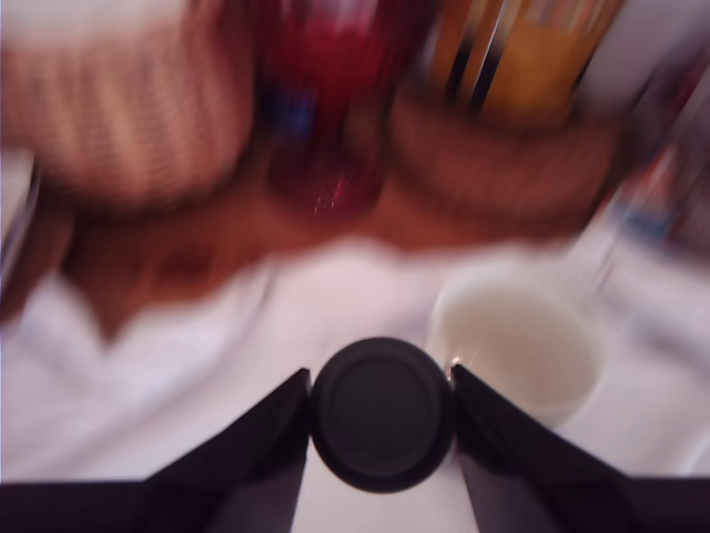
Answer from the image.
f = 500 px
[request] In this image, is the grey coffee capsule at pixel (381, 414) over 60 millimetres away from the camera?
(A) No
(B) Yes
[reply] B
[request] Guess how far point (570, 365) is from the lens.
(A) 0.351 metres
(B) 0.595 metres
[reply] A
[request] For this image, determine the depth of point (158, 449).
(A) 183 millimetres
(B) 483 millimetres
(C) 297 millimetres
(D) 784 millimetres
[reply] C
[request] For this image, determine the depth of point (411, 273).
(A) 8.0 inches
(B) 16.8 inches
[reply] B
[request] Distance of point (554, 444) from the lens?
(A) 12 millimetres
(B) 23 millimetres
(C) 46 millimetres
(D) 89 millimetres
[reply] D
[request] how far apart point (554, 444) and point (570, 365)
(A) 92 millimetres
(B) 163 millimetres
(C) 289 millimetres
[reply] C
